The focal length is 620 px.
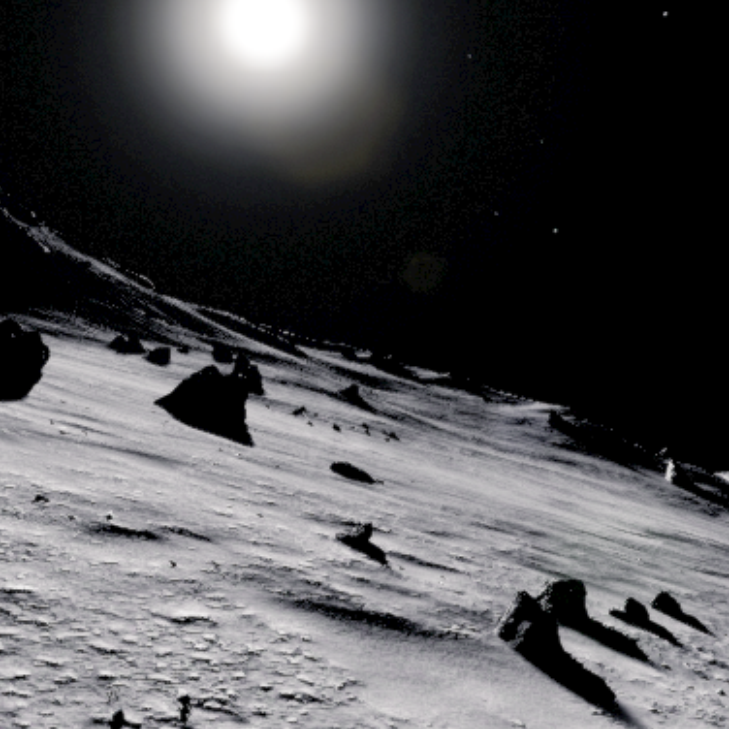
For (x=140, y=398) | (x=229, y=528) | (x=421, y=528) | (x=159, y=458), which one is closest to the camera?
(x=229, y=528)

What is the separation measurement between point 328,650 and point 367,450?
1674cm

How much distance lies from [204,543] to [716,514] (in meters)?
61.1

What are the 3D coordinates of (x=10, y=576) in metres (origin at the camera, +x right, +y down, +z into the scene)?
(-1.22, 0.76, 2.49)

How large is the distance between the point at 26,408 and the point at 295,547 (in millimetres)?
4606

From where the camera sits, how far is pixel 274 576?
3.39 metres

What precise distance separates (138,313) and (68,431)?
2142 inches

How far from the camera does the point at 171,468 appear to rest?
6.10m

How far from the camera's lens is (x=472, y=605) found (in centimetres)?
395

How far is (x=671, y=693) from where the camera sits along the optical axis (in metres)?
3.20

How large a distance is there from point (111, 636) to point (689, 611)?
655 cm

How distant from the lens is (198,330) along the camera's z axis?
6803cm

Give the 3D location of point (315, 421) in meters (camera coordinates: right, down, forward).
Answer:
(-1.75, 2.35, 25.92)

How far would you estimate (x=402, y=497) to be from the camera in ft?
32.5

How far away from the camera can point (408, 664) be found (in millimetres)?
2613

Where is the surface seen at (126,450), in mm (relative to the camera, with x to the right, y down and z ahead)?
(-2178, 824, 6410)

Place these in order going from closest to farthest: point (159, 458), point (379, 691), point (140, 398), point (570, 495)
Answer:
point (379, 691), point (159, 458), point (140, 398), point (570, 495)

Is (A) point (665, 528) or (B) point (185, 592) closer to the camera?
(B) point (185, 592)

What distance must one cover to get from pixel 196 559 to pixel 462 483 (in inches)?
584

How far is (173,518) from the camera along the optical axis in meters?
4.08

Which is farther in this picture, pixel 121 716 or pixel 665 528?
pixel 665 528

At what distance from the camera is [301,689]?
84.0 inches
